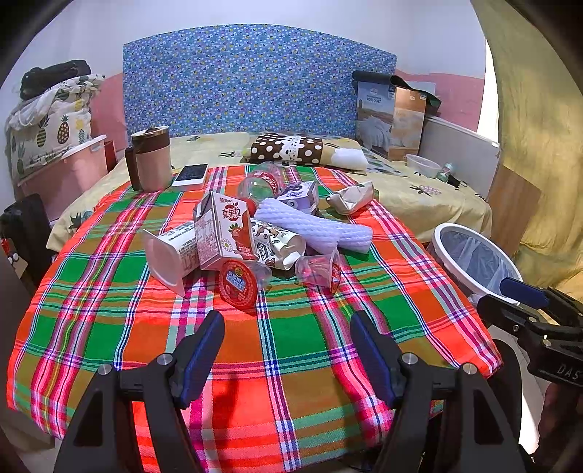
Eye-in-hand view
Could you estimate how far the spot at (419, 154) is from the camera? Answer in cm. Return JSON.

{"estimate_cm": 127.1}

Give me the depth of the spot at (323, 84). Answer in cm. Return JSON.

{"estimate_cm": 118.7}

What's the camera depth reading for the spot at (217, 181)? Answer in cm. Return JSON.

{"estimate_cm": 43.9}

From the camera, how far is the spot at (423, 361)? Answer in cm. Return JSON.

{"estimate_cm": 6.9}

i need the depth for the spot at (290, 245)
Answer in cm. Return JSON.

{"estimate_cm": 24.0}

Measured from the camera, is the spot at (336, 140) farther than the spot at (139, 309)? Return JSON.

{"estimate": true}

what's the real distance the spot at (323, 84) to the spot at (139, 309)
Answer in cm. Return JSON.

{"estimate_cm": 161.8}

